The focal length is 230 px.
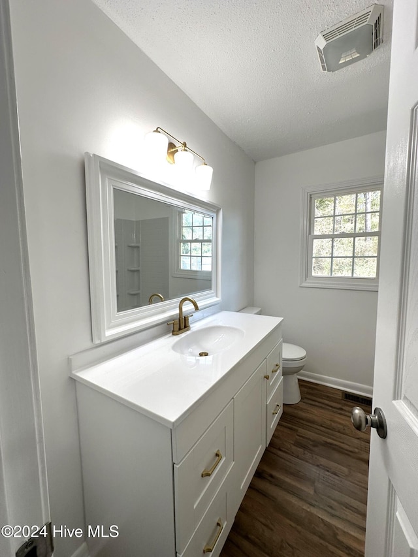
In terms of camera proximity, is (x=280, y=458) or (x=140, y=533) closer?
(x=140, y=533)

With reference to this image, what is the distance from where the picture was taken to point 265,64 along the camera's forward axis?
1.32m

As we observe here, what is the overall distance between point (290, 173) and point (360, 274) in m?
1.25

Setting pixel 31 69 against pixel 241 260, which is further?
pixel 241 260

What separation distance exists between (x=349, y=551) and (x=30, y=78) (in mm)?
2319

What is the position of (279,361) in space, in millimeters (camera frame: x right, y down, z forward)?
(535, 632, 1727)

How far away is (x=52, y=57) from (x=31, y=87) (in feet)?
0.55

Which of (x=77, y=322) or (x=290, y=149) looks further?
(x=290, y=149)

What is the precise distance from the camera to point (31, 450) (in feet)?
1.08

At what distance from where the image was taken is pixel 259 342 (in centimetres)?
129

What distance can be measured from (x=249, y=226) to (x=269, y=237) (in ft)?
0.86

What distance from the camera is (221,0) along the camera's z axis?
1.00 metres

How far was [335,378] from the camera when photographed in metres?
2.31

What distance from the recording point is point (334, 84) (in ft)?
4.84

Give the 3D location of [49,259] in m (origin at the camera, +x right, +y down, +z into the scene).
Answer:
(-0.60, -0.07, 0.86)

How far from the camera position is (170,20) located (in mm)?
1067

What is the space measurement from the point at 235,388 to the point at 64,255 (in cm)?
93

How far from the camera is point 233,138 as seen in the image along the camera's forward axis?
6.84ft

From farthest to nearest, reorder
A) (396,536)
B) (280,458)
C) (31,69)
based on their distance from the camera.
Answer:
(280,458), (31,69), (396,536)

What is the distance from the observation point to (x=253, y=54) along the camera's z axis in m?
1.25

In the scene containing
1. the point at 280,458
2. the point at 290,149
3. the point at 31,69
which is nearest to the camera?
the point at 31,69

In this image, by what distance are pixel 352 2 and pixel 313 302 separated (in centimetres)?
207

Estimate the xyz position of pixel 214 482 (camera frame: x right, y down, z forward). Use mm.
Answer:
(22, 808, 895)
